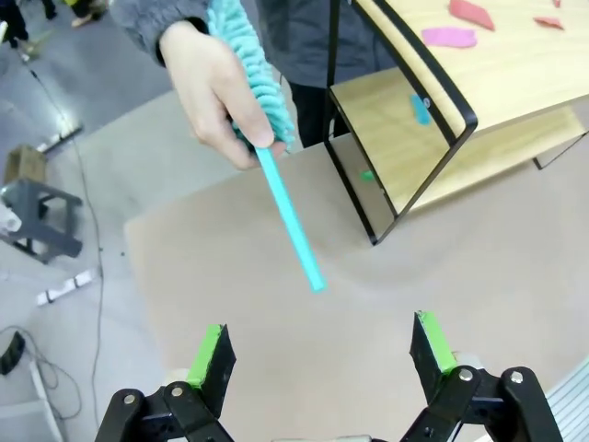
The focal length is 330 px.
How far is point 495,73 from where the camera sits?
21.8cm

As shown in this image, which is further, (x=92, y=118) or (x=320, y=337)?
(x=92, y=118)

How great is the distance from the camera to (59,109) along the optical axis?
1.79m

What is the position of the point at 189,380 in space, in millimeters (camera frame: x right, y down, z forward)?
(-37, 52, 102)

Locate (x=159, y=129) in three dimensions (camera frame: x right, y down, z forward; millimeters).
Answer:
(-756, -531, 1662)

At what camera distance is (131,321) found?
1.39 metres

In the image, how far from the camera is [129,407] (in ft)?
0.27

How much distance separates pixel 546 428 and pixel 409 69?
241 mm

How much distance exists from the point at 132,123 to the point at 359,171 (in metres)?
1.61

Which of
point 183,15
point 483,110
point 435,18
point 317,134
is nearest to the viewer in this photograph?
point 483,110

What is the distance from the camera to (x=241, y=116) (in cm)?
25.2

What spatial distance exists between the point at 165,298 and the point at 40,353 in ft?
5.09

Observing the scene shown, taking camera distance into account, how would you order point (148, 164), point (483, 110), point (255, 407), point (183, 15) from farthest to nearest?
point (148, 164) → point (255, 407) → point (183, 15) → point (483, 110)

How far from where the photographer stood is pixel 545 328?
1.566ft

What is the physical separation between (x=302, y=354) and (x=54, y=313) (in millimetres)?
1615

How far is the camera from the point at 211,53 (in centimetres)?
24.1

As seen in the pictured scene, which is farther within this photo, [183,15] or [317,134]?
[317,134]

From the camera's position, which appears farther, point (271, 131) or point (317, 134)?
point (317, 134)

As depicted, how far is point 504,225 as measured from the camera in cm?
53.2

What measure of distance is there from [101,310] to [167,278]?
1.19 meters

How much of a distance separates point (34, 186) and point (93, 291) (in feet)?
1.99

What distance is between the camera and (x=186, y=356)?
19.72 inches

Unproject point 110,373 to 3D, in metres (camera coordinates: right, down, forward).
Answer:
(-0.899, 0.700, 1.318)
